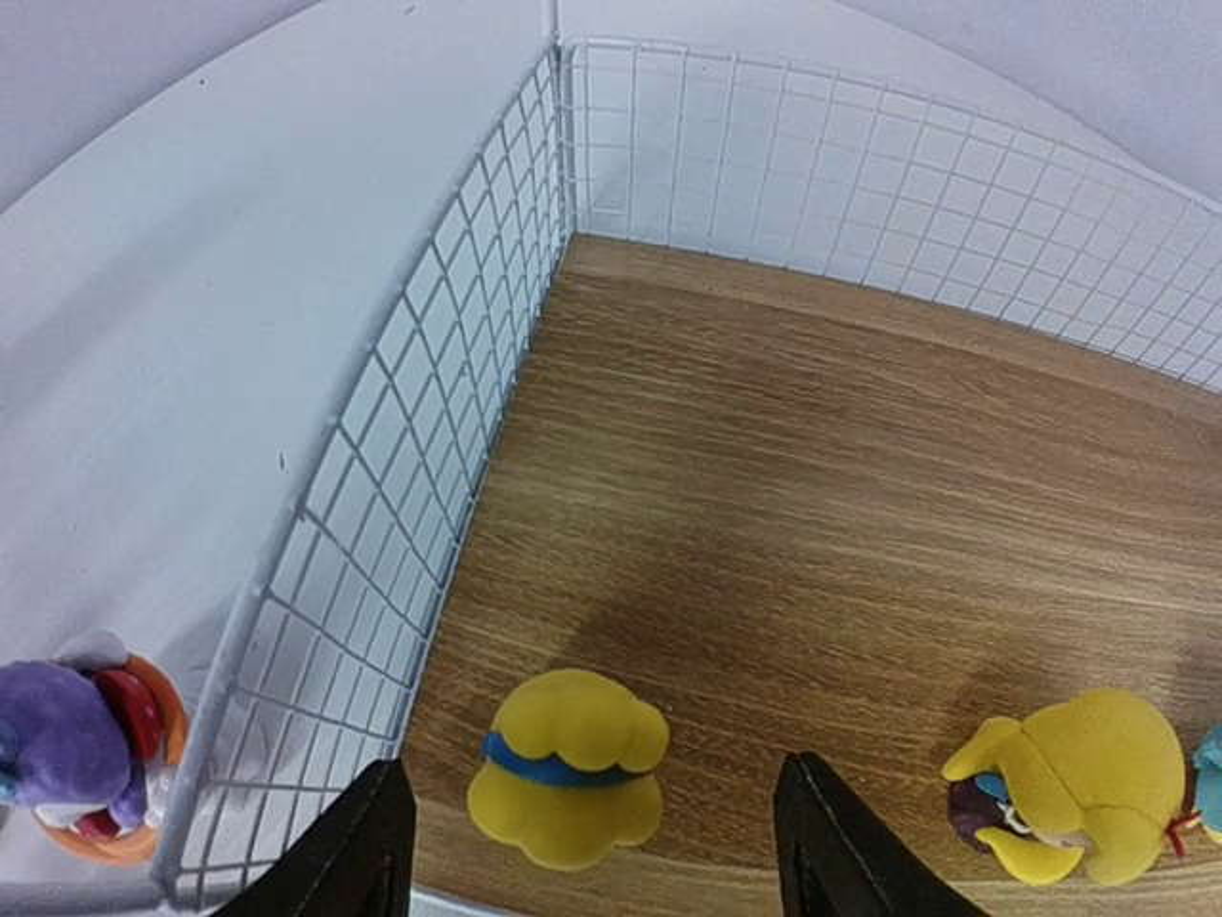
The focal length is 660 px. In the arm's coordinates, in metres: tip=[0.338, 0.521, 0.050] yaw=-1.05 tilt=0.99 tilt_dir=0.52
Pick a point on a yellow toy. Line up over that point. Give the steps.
Yellow toy: at (566, 791)
Spot straight below the gripper: (592, 794)
Offset right in the picture ≈ -0.003 m
Offset up in the picture ≈ 0.001 m
Picture right, in the arm's axes = (cos(yaw), sin(yaw)) = (cos(-1.05), sin(-1.05)) = (0.498, -0.867)
Picture up, in the arm's axes = (-sin(yaw), cos(yaw)) = (0.867, 0.498)
Move = offset right · picture right + offset up · picture up = -0.003 · (0.498, -0.867) + 0.001 · (0.867, 0.498) = (-0.001, 0.003) m
New position = tip + move = (0.338, 0.521) + (-0.001, 0.003) = (0.337, 0.524) m
Distance to move = √((-0.001)² + 0.003²) = 0.003 m
Lined up before moving (within 0.02 m)? 0.003 < 0.02, so yes
